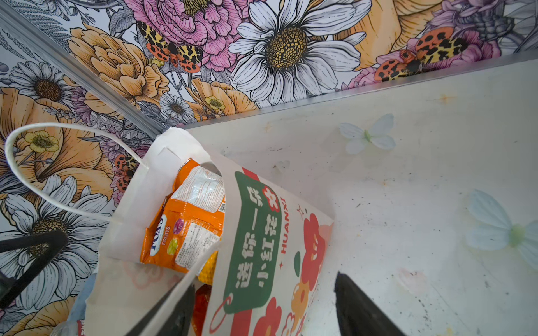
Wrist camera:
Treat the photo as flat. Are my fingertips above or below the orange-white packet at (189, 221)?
In the photo, the fingertips are below the orange-white packet at (189, 221).

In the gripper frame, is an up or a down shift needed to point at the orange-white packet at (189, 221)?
Move down.

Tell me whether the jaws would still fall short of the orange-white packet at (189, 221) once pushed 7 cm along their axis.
Yes.

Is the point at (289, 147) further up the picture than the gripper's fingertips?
Yes.

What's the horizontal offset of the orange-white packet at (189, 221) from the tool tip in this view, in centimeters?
Looks like 8.6 cm to the left.

